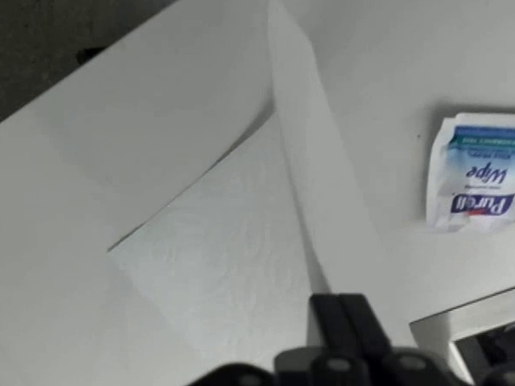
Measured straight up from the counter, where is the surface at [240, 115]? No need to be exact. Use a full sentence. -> The surface at [240, 115] is 0 cm above the counter.
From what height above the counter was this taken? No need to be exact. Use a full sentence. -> The camera is 32 cm above the counter.
